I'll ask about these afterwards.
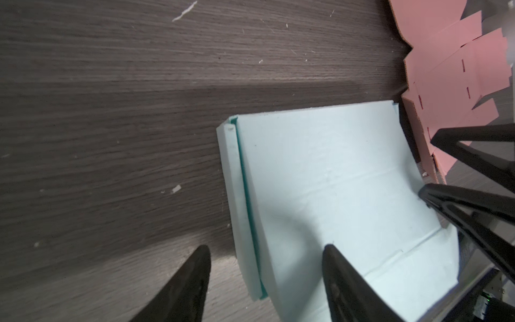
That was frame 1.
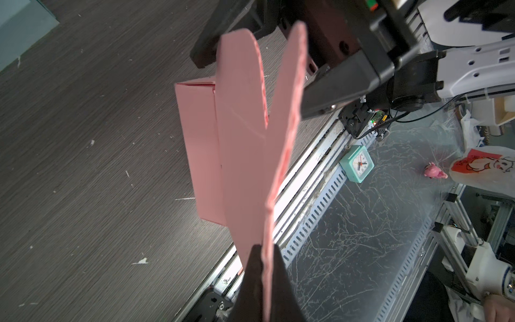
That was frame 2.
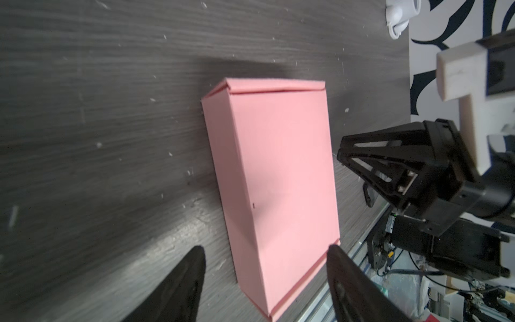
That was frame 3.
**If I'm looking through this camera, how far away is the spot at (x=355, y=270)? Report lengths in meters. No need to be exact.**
0.07 metres.

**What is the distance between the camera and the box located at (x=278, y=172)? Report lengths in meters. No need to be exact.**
0.13 metres.

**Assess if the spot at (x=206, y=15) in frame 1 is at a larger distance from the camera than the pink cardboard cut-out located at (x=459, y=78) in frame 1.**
No.

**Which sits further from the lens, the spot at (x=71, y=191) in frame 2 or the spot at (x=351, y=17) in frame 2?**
The spot at (x=71, y=191) in frame 2.

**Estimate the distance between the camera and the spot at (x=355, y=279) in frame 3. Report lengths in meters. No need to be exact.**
0.07 metres.

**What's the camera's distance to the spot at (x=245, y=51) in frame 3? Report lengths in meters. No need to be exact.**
0.16 metres.

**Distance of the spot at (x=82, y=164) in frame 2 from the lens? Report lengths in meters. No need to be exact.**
0.25 metres.

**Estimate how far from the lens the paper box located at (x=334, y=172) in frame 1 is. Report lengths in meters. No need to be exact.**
0.12 metres.

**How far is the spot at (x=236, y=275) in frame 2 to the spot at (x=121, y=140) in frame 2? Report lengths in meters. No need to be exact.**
0.29 metres.

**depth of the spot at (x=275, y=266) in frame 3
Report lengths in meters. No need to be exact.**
0.13 metres.

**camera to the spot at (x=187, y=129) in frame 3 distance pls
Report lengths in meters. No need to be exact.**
0.13 metres.

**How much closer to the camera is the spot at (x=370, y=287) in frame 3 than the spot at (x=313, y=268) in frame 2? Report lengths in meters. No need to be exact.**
0.34 metres.

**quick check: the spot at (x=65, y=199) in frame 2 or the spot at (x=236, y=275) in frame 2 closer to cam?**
The spot at (x=65, y=199) in frame 2.

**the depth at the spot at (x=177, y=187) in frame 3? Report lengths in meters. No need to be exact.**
0.12 metres.

